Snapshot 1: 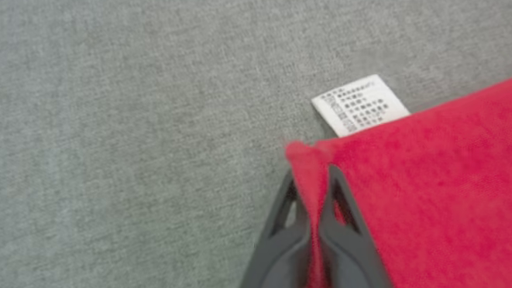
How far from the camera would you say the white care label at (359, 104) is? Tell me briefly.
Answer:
Around 12.7 cm.
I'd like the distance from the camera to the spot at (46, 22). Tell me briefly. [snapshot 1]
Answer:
15.8 cm or so.
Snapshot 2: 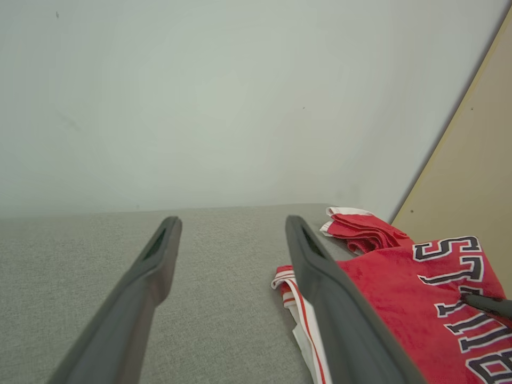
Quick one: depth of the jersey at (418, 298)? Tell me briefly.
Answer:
Its depth is about 25.8 cm.
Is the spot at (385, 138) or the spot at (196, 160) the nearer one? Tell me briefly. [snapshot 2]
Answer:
Should be the spot at (196, 160).
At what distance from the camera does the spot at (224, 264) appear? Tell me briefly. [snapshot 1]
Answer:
Close to 11.6 cm.
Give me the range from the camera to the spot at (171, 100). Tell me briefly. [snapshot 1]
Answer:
13.8 cm, roughly.
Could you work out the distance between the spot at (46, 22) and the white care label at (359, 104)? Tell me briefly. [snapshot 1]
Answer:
Roughly 12.7 cm in a straight line.
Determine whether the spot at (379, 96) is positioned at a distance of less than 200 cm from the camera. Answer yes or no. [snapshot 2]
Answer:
yes
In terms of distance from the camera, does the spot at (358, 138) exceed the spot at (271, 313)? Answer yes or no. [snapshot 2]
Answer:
yes
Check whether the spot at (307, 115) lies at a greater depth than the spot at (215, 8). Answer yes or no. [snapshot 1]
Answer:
no
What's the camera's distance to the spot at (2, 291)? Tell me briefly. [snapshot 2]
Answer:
Maybe 18.2 cm.
